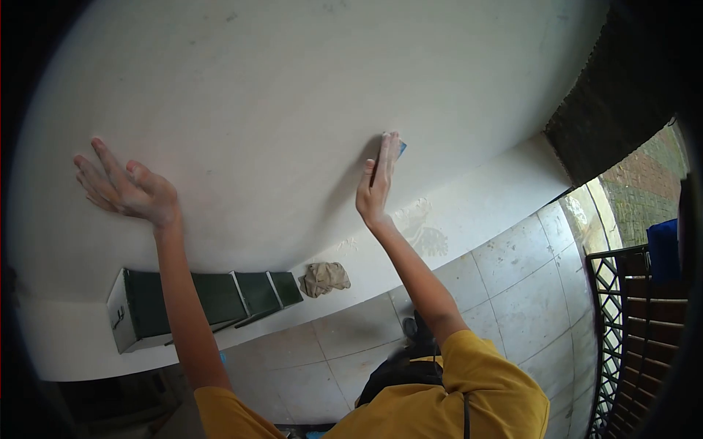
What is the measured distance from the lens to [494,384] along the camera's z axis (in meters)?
0.170

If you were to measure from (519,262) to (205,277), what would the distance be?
1703mm

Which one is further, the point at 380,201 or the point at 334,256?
the point at 334,256

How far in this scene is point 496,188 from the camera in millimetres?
774

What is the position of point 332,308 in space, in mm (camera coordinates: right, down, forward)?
(-84, 327, 907)

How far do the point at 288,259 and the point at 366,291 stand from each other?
1.101 feet

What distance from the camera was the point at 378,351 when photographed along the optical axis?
1.329 metres

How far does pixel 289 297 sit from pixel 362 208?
0.700m

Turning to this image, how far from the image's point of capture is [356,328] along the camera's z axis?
4.575 ft

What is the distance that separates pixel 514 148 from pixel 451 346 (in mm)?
888

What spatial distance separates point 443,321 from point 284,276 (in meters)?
0.798

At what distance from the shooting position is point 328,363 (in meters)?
1.423

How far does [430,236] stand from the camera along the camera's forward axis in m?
0.846

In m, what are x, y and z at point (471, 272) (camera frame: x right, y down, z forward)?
(0.750, 0.261, 1.258)

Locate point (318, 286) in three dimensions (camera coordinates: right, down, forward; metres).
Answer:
(-0.141, 0.232, 0.916)

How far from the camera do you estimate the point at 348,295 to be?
897 mm

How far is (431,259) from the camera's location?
2.735 ft

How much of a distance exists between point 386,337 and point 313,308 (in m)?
0.678

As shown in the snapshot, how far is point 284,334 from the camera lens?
5.143 feet
